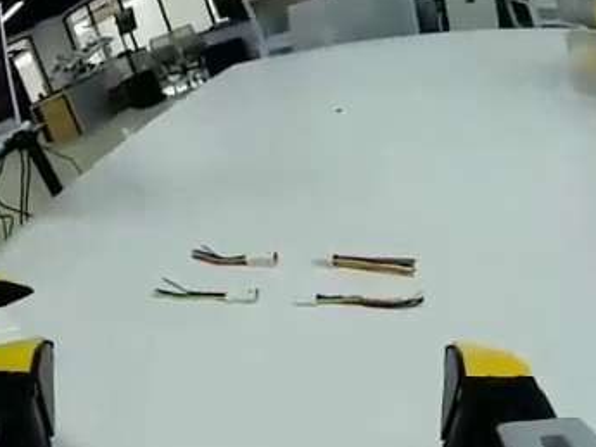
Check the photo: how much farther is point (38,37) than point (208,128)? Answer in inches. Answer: 134
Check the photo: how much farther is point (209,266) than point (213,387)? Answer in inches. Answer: 4
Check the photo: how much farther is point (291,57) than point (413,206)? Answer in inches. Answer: 27
